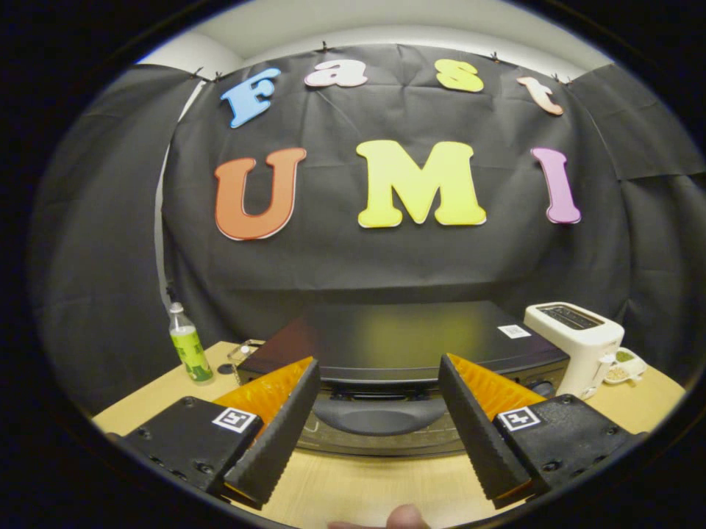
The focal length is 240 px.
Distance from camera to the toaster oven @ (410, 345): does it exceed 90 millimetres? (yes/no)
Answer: yes
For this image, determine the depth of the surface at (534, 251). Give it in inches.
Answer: Close to 21.0 inches.
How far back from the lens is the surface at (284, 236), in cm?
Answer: The camera is 62.4 centimetres from the surface at (284, 236).
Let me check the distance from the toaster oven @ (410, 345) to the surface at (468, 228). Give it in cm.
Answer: 46.2 centimetres
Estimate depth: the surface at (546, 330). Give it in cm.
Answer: Estimated at 28.2 centimetres.
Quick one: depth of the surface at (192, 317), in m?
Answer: Estimated at 0.682 metres.
